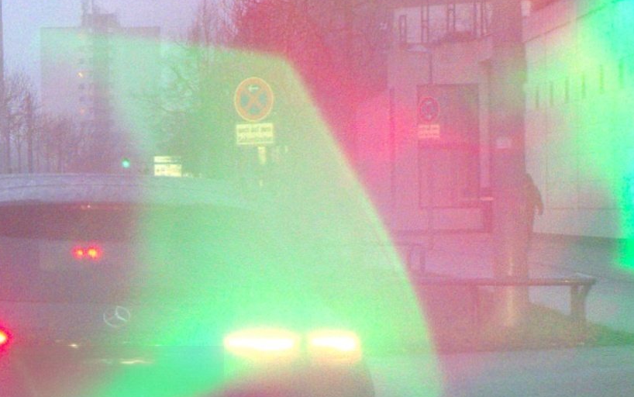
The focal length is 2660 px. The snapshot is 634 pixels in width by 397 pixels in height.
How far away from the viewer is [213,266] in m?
8.25

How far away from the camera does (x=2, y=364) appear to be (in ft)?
26.8

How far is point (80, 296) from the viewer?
8.18 meters

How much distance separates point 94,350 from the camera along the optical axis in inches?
323

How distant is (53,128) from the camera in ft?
26.9

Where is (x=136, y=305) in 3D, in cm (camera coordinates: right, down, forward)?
(-56, 33, 821)

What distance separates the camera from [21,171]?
8168 millimetres

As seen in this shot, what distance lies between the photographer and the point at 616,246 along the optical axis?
325 inches

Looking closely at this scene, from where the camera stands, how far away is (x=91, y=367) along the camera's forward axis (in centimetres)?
815

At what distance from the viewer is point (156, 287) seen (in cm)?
821
